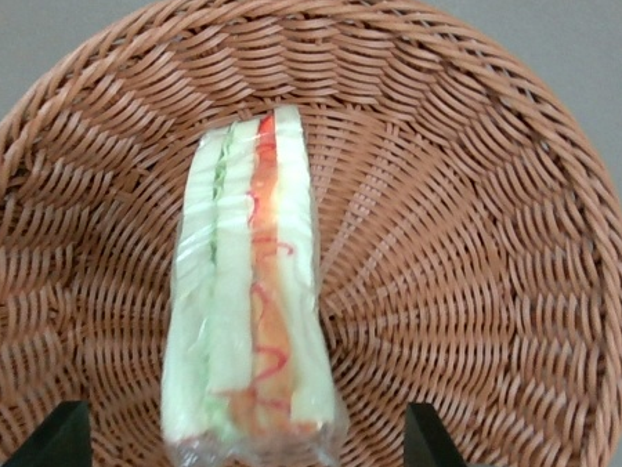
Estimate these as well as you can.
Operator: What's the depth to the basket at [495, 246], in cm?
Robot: It's 26.6 cm away.
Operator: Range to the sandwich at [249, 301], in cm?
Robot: Maybe 16.7 cm.
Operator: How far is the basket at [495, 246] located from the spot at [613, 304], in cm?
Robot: Looks like 5.8 cm.
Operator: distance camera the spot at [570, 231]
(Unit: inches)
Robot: It's about 9.2 in away.
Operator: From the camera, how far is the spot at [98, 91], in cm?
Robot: Its depth is about 21.6 cm.
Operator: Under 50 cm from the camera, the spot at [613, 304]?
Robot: Yep
